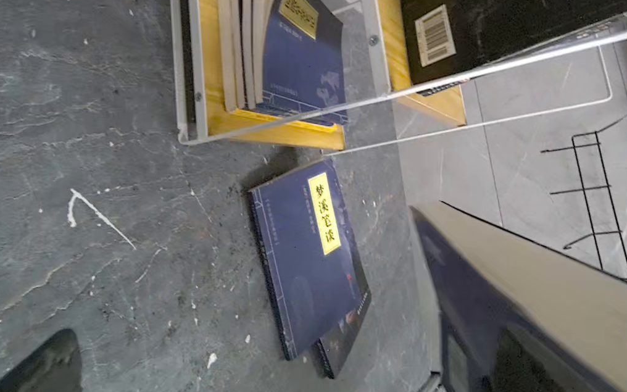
<question>What is the Euclidean distance between the surface at (456, 182) and the surface at (148, 182)?
[A] 2462 millimetres
[B] 1668 millimetres
[C] 1131 millimetres
[D] 766 millimetres</question>
<answer>D</answer>
<question>How far does the surface at (456, 182) lie from the point of view of this shot?
[A] 963 millimetres
[B] 1917 millimetres</question>
<answer>A</answer>
<question>Depth to the surface at (226, 359), please.
[A] 688 millimetres
[B] 421 millimetres</question>
<answer>B</answer>
